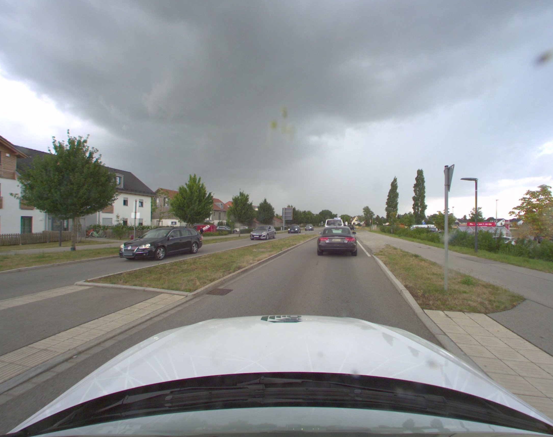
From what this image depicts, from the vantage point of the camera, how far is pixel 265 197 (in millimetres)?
49839

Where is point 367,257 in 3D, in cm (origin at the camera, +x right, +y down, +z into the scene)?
(398, 169, 1084)

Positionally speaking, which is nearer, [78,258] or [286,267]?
[286,267]

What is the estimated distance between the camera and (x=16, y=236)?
2029 centimetres

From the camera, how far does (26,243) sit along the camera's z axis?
20.9m

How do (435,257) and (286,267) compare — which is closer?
(286,267)

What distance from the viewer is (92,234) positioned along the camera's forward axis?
95.1 ft

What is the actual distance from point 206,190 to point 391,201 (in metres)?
61.6

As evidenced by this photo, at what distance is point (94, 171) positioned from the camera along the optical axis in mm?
14566

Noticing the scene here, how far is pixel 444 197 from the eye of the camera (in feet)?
17.0

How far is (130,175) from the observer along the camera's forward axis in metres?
40.4

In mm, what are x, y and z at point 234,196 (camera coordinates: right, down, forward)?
(-6396, -3260, 38090)

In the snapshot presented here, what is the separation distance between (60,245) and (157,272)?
64.3ft

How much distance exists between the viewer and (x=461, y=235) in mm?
21748

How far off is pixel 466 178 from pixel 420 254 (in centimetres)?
544

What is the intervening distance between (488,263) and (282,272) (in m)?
8.31

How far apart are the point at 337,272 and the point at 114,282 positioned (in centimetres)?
609

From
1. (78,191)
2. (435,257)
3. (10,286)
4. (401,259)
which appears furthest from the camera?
(78,191)

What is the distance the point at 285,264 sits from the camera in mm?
9234

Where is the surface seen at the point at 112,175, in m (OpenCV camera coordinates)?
(-10.53, -2.69, 15.97)

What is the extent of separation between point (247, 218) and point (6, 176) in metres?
25.2

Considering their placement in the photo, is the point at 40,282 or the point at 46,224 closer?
the point at 40,282

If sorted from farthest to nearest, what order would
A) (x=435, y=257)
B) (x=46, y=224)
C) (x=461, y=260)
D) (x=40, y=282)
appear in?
(x=46, y=224) → (x=435, y=257) → (x=461, y=260) → (x=40, y=282)
